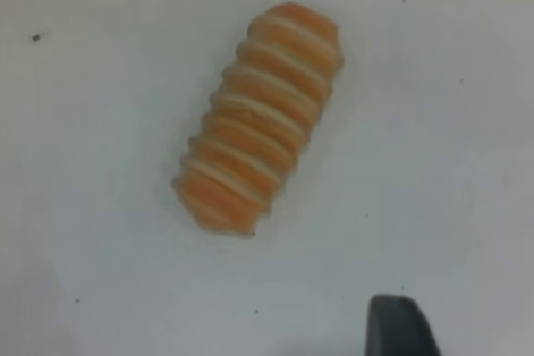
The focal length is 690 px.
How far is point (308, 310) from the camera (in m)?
0.405
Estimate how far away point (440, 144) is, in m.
0.428
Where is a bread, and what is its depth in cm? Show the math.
Position in the image: (257, 119)
Endpoints: (206, 228), (313, 10)
Size in the image = sqrt((313 - 206)^2 + (228 - 10)^2) = 243 px
Actual size: about 14.6 cm
Distance from the camera = focal length * actual size / size in the image = 690 * 14.6 / 243 = 41.5 cm
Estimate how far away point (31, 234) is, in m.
0.421
